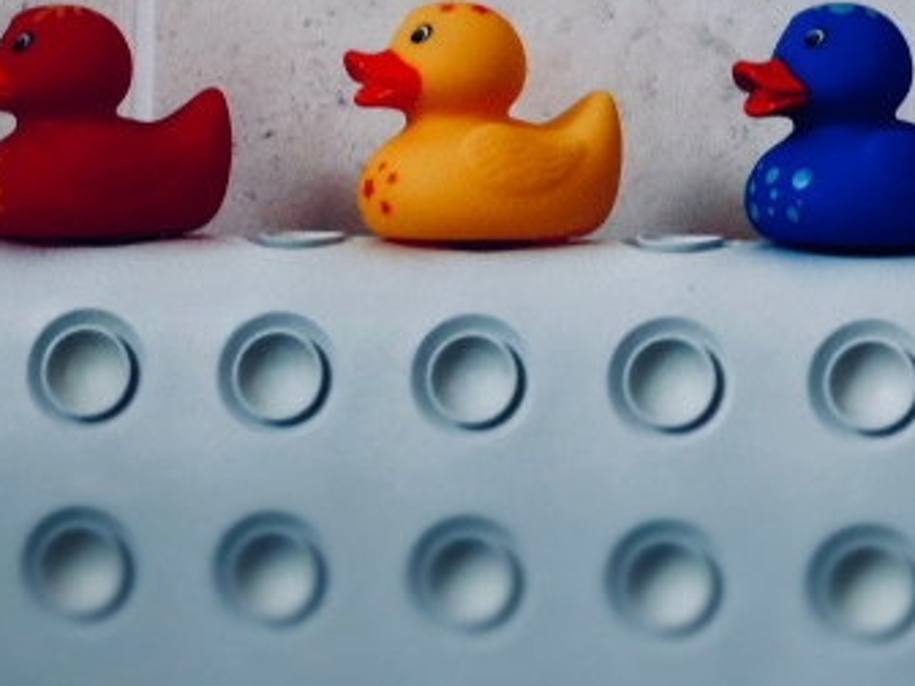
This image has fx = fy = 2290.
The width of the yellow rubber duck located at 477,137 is 0.064 m.
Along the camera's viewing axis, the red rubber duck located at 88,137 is 0.480 m out.
